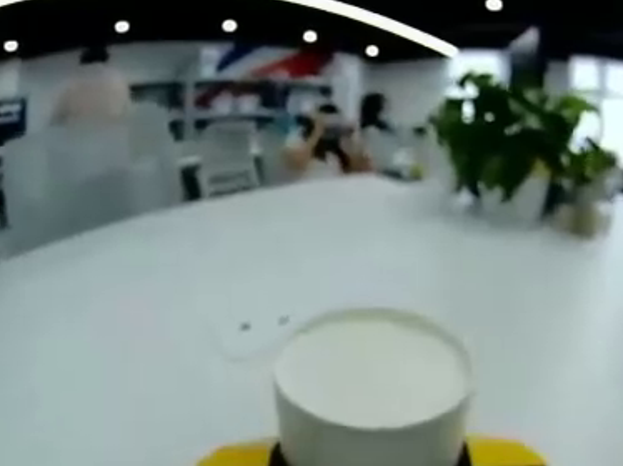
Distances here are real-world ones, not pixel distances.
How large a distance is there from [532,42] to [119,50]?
15.446 ft

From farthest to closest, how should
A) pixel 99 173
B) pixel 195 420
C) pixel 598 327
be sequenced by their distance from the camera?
1. pixel 99 173
2. pixel 598 327
3. pixel 195 420

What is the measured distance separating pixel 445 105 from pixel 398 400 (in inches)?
26.29

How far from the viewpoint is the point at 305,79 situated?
558.1 centimetres

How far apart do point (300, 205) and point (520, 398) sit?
0.62 meters

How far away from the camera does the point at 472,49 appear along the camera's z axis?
192.43 inches

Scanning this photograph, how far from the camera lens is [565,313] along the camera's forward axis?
0.939 ft

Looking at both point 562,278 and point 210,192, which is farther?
point 210,192

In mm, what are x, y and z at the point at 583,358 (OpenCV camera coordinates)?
(222, 96, 214)

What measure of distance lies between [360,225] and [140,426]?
48.0 centimetres

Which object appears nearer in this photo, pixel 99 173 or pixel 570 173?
pixel 570 173

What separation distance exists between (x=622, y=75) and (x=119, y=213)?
231.12 inches

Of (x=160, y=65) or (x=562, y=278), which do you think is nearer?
(x=562, y=278)

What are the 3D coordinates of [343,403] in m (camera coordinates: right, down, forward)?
(0.007, 0.037, 0.071)

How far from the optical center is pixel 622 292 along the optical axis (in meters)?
0.32

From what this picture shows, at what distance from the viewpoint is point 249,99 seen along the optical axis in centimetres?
510.4

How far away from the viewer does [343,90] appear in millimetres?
6028

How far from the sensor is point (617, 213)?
2.695 feet

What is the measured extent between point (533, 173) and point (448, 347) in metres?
0.63

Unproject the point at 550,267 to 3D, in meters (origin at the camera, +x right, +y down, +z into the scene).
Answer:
(0.326, 0.036, 0.406)

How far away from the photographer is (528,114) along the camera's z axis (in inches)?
19.58

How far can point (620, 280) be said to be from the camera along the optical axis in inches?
14.02

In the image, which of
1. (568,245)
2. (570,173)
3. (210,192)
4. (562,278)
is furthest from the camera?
(210,192)
